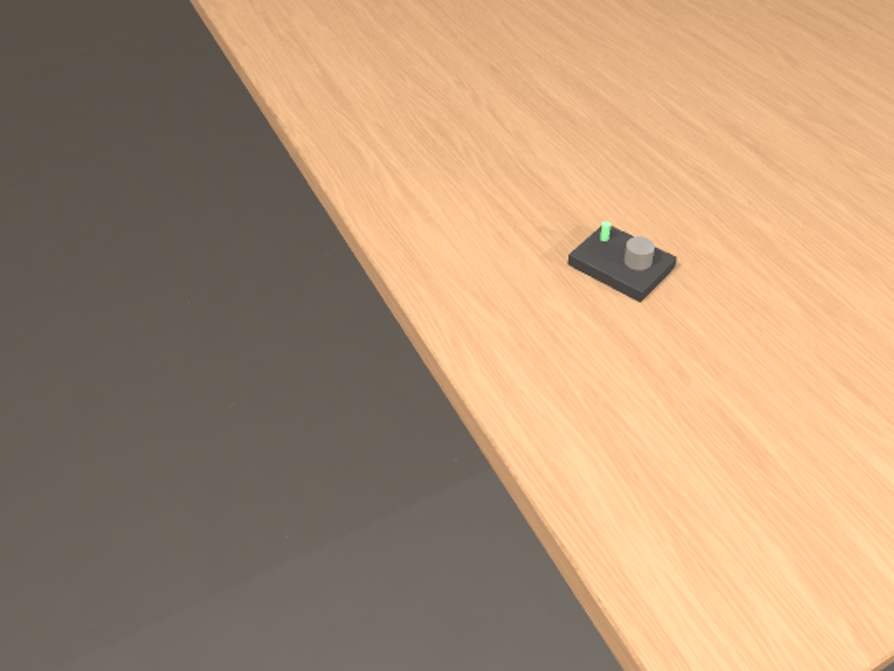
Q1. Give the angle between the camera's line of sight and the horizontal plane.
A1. Roughly 47°.

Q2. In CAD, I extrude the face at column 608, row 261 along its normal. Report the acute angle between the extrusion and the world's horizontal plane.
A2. Roughly 89°.

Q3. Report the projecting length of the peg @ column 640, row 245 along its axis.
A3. Roughly 1.6 centimetres.

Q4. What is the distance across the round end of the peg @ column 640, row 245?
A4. Roughly 2.1 centimetres.

